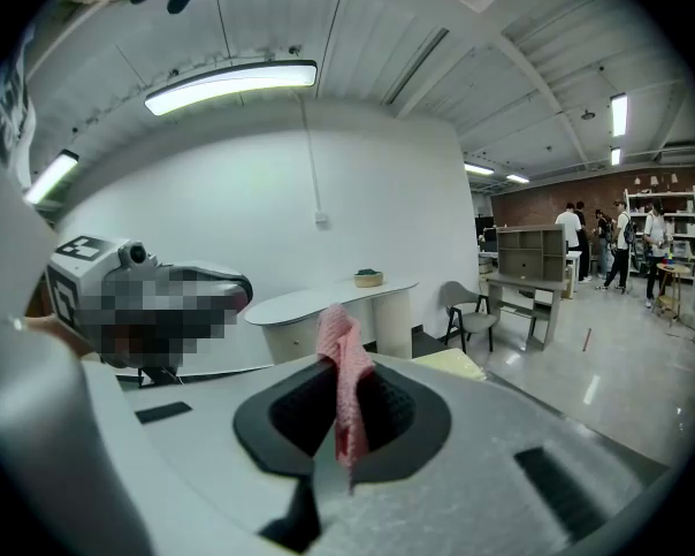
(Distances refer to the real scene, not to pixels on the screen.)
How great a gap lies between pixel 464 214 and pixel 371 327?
178.4 centimetres

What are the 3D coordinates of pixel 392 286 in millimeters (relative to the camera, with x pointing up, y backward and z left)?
(-57, -1178, -315)

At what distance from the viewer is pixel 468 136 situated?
1.942m

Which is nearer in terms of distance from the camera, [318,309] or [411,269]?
[318,309]

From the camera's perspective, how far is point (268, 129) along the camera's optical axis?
116.5 cm

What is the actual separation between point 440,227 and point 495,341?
1.565 meters

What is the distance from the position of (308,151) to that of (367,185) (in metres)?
0.627

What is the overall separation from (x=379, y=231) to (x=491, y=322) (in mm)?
1451

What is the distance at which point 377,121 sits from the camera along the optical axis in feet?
4.625

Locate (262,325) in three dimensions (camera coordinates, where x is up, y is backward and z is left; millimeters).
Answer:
(-250, -837, 439)

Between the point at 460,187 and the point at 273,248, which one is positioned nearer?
the point at 273,248

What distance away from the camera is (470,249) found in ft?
6.375

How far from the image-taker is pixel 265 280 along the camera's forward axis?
1360mm

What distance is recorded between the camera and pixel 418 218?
1669mm

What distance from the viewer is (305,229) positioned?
4.572 ft

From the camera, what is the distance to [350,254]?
1.528 meters

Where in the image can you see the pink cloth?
(344,380)
